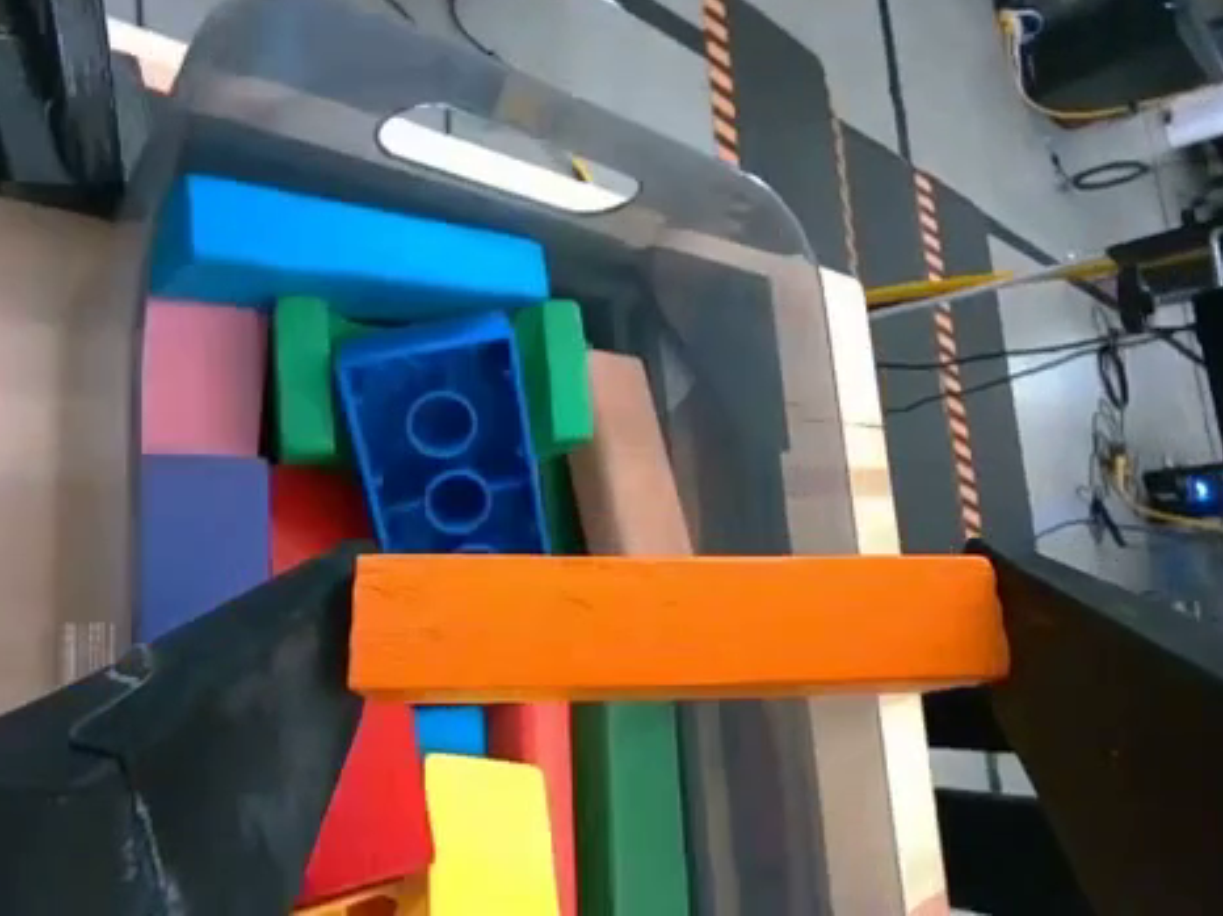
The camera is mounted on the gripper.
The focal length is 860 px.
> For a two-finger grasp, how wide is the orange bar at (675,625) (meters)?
0.015 meters.
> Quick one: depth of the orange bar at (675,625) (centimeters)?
9.0 centimeters.
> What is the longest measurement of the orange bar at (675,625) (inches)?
2.9 inches.
